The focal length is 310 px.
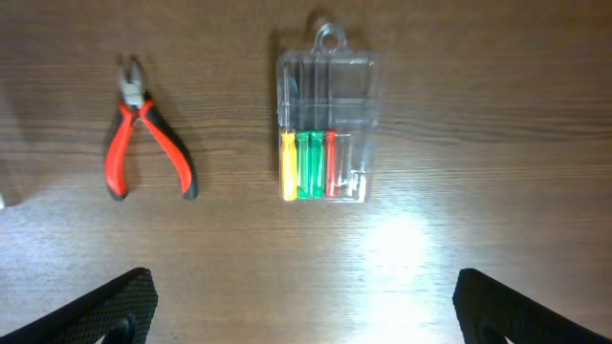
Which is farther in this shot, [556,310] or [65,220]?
[556,310]

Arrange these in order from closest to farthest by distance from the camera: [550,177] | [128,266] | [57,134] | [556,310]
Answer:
[57,134], [550,177], [128,266], [556,310]

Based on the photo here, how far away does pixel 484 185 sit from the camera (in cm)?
26.5

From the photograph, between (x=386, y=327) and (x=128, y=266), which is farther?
(x=386, y=327)

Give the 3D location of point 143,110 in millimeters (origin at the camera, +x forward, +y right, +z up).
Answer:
(223, -115, 44)

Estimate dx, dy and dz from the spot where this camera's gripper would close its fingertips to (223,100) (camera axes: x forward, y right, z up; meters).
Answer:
(0.138, -0.060, 0.087)

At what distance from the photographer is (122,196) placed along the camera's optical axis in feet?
0.826

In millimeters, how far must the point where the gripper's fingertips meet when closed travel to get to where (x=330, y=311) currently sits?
251

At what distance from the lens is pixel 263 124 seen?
0.240 metres

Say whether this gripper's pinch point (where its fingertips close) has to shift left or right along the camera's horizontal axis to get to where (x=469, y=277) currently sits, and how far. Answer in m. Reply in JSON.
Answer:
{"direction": "right", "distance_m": 0.047}

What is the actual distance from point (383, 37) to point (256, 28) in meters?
0.089

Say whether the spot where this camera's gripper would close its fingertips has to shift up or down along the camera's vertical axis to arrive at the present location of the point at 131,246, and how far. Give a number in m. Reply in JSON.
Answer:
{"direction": "down", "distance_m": 0.034}

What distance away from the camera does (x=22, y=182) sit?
0.841 ft

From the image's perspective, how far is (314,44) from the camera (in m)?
0.219

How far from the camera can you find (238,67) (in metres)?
0.224

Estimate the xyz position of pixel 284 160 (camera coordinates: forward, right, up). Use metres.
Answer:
(0.235, -0.014, 0.008)

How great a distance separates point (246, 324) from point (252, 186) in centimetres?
16.1

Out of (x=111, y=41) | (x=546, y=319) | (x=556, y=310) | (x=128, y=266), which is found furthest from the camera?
(x=556, y=310)

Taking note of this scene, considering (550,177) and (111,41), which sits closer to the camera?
(111,41)

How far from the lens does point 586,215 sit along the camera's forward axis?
0.916 ft

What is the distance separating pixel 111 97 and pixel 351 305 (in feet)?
0.934

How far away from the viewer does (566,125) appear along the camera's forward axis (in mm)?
245

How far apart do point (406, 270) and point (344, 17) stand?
232mm

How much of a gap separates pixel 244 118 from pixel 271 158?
3.8cm

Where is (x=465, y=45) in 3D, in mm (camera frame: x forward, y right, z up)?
(221, 116, 90)

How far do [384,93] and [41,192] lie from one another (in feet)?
0.966

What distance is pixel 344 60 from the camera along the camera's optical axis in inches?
8.79
